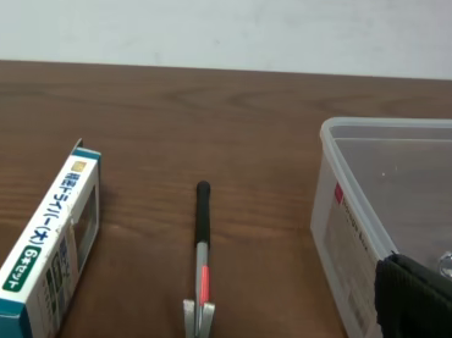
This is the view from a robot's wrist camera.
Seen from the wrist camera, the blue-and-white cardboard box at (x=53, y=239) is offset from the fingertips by 7.1 centimetres to the left.
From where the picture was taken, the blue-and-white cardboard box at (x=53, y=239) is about 22.2 centimetres away.
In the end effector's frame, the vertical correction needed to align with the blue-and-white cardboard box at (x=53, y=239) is 7.8 centimetres down.
